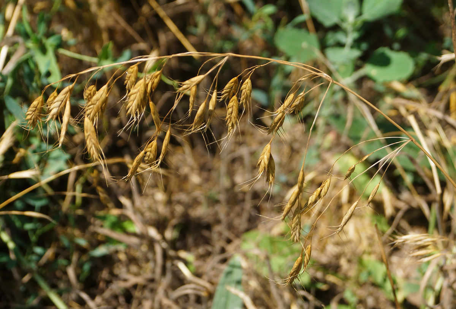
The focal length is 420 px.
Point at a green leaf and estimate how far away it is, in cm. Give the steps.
Pixel: (389, 65)
Opposite edges: (364, 66), (414, 65)
Size in the image = √((414 − 364)² + (66 − 65)²) = 50 px
Real size ≈ 3.3 cm
Depth = focal length × real size ÷ size in the image = 420 × 3.3 ÷ 50 = 27.7 cm
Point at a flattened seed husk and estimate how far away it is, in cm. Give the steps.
Pixel: (64, 122)
Opposite edges: (59, 147), (69, 98)
Size in the image = √((69 − 59)² + (147 − 98)²) = 50 px
Real size ≈ 1.9 cm
Depth = focal length × real size ÷ size in the image = 420 × 1.9 ÷ 50 = 16.0 cm
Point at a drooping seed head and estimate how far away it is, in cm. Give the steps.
Pixel: (34, 111)
Opposite edges: (29, 127), (41, 94)
Size in the image = √((41 − 29)² + (127 − 94)²) = 35 px
Real size ≈ 1.4 cm
Depth = focal length × real size ÷ size in the image = 420 × 1.4 ÷ 35 = 16.8 cm
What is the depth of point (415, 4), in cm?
34.0
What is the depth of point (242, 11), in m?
0.345
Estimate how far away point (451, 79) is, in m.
0.309
